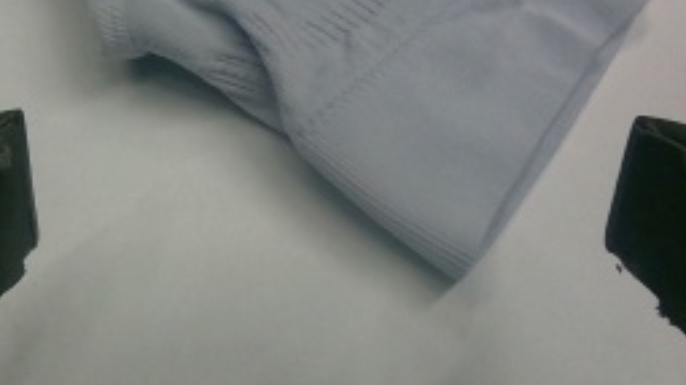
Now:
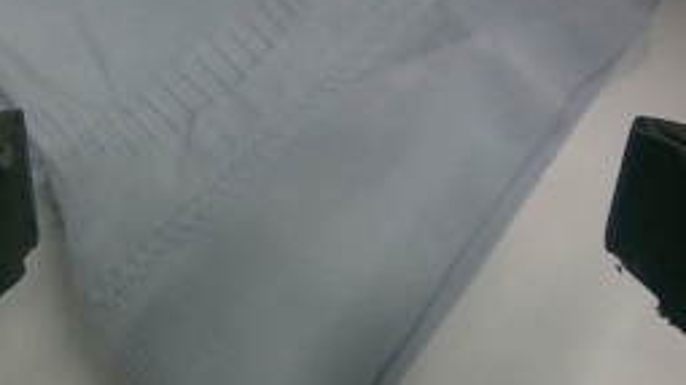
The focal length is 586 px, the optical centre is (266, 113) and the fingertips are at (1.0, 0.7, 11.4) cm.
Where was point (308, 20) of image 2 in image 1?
out of view
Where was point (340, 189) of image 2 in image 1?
[454, 85]
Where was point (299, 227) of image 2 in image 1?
[432, 105]
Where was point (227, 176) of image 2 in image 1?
[379, 67]
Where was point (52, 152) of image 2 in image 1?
[266, 40]
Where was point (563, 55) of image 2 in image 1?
[591, 17]
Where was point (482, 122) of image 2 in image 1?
[542, 55]
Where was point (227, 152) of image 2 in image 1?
[376, 52]
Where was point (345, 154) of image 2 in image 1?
[454, 64]
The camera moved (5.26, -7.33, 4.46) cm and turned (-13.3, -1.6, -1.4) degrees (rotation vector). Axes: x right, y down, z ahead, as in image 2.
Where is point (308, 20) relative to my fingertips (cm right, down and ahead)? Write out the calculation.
Same point in image 1: out of view, so can't triangulate
Depth ≈ 16.0 cm
Right of the camera = (x - centre x) × depth / focal length = (308 - 266) × 16.0 / 586 = 1.1 cm
Down from the camera = (y - centre y) × depth / focal length = (20 - 113) × 16.0 / 586 = -2.5 cm
From the fingertips = (right, down, depth) - fingertips = (1.1, -2.5, 16.0) - (1.0, 0.7, 11.4) = (0.1, -3.2, 4.6) cm
Between the fingers? no
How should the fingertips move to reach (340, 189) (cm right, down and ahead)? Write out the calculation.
Same point in image 1: (454, 85)
Lens distortion: small
Corrected for the turn = (454, 85) rotated by (13.3, 1.6, 1.4) degrees = (482, -51)
Parallax in y = -51 - 189 = -240 px
Pixels from centre = -51 - 113 = -164 px
Depth = (focal length × move down - pixels from centre × move ahead) / parallax = (586 × (-7.33) - (-164) × 4.46) / (-240) = (-4295.38 - (-731.44)) / (-240) = -3563.94 / (-240) = 14.8 cm
Right of the camera = (x - centre x) × depth / focal length = (340 - 266) × 14.8 / 586 = 1.9 cm
Down from the camera = (y - centre y) × depth / focal length = (189 - 113) × 14.8 / 586 = 1.9 cm
From the fingertips = (right, down, depth) - fingertips = (1.9, 1.9, 14.8) - (1.0, 0.7, 11.4) = (0.9, 1.2, 3.4) cm
Between the fingers? no
